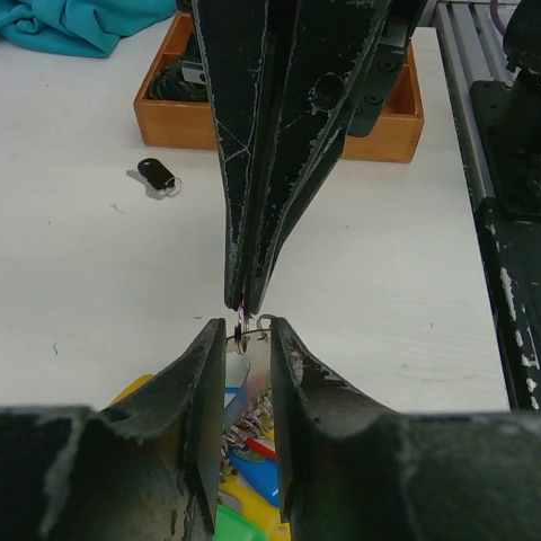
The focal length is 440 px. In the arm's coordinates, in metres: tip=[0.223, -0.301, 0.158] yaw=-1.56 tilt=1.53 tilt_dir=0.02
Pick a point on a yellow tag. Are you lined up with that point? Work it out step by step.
Yellow tag: at (258, 512)
Going straight down, the gripper lands at: (265, 443)
Gap right in the image ≈ -0.004 m
Gap up in the image ≈ -0.036 m
Image right, in the arm's axes = (cos(yaw), sin(yaw)) = (cos(-1.56), sin(-1.56)) = (0.011, -1.000)
Image up, in the arm's axes = (-sin(yaw), cos(yaw)) = (1.000, 0.011)
Move = gap right · image right + gap up · image up = -0.004 · (0.011, -1.000) + (-0.036) · (1.000, 0.011) = (-0.036, 0.004) m
Target = tip + move = (0.223, -0.301) + (-0.036, 0.004) = (0.187, -0.297) m
Distance to move = √((-0.036)² + 0.004²) = 0.036 m
Lined up (within 0.02 m)? 0.036 ≥ 0.02, so no
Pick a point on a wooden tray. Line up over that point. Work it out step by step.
Wooden tray: at (173, 124)
Going straight down, the gripper lands at: (265, 443)
Gap right in the image ≈ -0.079 m
Gap up in the image ≈ 0.282 m
Image right, in the arm's axes = (cos(yaw), sin(yaw)) = (cos(-1.56), sin(-1.56)) = (0.011, -1.000)
Image up, in the arm's axes = (-sin(yaw), cos(yaw)) = (1.000, 0.011)
Move = gap right · image right + gap up · image up = -0.079 · (0.011, -1.000) + 0.282 · (1.000, 0.011) = (0.281, 0.082) m
Target = tip + move = (0.223, -0.301) + (0.281, 0.082) = (0.504, -0.219) m
Distance to move = √(0.281² + 0.082²) = 0.293 m
Lined up already (within 0.02 m)? 0.293 ≥ 0.02, so no
